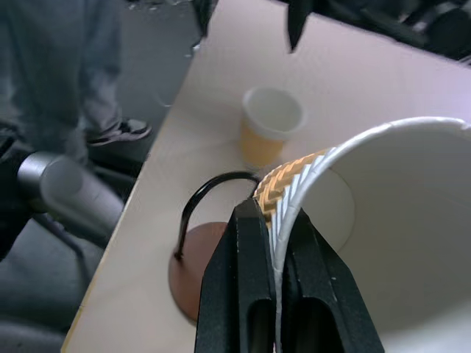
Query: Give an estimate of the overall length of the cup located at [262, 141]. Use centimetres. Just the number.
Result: 9.5
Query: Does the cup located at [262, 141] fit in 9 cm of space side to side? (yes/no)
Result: Yes.
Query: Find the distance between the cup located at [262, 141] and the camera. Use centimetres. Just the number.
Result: 33.4
